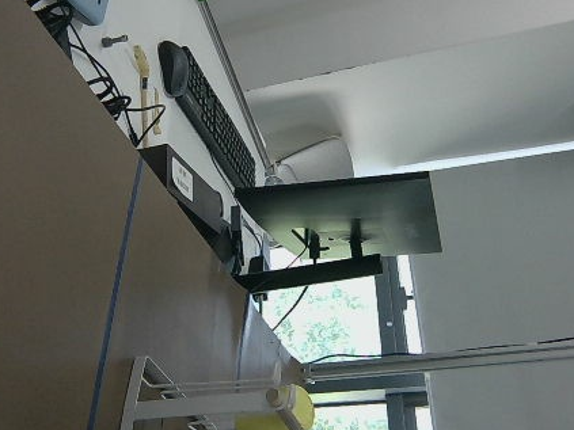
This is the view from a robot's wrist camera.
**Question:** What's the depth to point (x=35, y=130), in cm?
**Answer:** 58.9

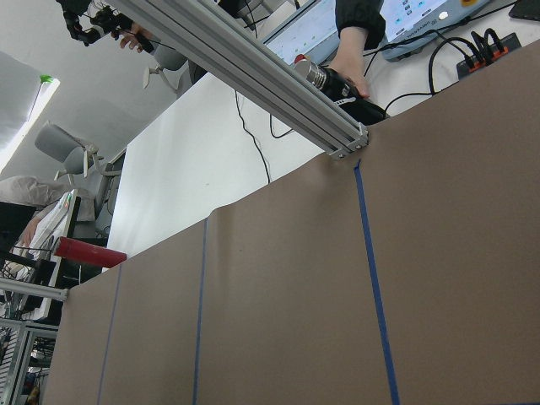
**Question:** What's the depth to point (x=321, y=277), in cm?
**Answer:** 59.3

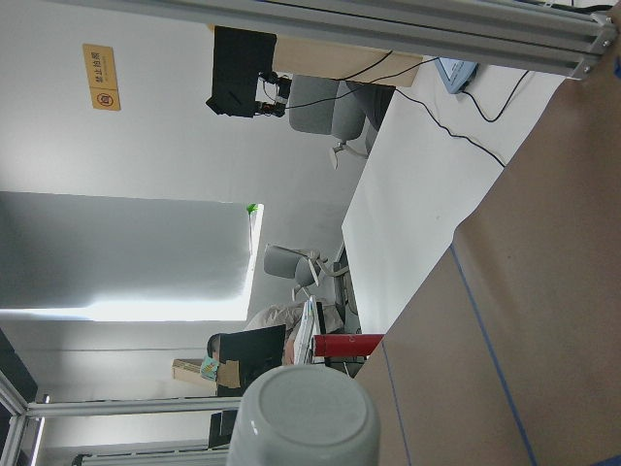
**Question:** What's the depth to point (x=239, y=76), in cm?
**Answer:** 117.8

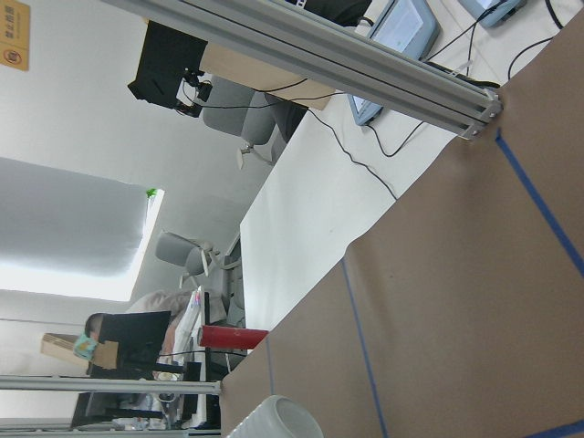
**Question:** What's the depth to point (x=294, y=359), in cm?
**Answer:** 98.0

